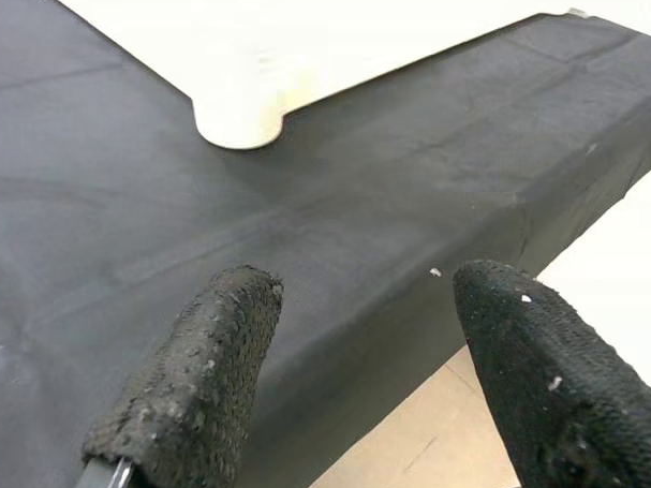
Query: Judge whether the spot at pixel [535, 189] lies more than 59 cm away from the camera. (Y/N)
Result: N
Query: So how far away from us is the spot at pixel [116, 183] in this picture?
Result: Estimated at 25 cm.
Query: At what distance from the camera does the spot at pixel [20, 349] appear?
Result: Somewhere near 18 cm.
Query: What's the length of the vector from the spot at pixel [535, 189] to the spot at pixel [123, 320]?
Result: approx 26 cm
